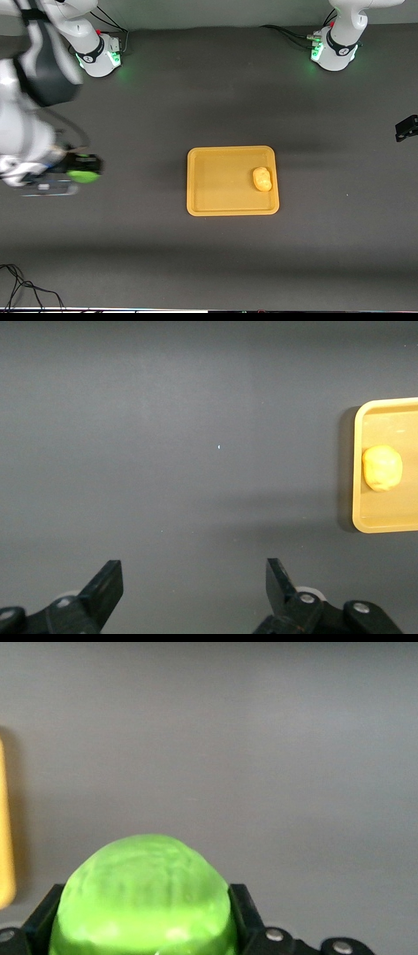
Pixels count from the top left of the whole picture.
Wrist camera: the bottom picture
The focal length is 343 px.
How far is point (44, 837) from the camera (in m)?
0.486
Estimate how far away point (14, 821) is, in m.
0.482
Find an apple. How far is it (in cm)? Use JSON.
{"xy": [142, 917], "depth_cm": 10.3}
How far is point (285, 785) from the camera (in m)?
0.472
